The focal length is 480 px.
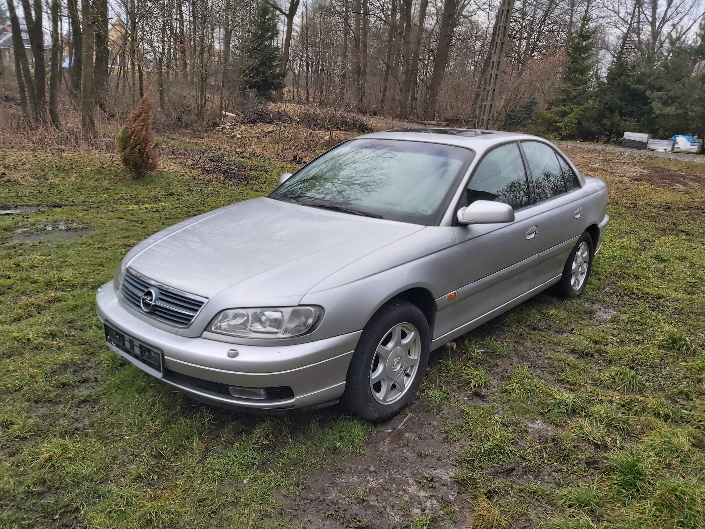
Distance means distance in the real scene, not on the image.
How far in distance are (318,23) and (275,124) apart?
48.7 ft

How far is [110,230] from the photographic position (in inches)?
235

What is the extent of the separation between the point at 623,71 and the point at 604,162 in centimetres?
1085

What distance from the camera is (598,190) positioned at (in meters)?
4.72

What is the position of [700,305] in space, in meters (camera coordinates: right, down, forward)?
(3.31, 0.39, 4.53)

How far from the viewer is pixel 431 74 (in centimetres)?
2597

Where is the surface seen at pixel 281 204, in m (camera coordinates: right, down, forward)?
(-0.51, -0.43, 3.43)

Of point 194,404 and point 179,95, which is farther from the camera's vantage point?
point 179,95

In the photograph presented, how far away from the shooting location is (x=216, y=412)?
2732 mm

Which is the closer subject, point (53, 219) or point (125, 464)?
point (125, 464)

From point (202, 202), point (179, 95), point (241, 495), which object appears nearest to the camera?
point (241, 495)

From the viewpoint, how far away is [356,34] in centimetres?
2608

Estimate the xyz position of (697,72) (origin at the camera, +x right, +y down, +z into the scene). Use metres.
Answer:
(15.39, -8.57, 21.25)

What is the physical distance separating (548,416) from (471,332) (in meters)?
1.15

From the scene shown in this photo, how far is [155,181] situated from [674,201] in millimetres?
10739

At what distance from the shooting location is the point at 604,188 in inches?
191

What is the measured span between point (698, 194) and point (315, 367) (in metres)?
12.1

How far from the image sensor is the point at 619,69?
22844mm

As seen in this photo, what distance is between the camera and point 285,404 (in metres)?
2.29

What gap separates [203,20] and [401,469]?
1628cm

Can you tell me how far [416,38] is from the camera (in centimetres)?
2502

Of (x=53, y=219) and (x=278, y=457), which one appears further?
(x=53, y=219)

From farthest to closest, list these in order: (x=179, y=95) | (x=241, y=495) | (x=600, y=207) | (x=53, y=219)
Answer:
(x=179, y=95) > (x=53, y=219) > (x=600, y=207) > (x=241, y=495)
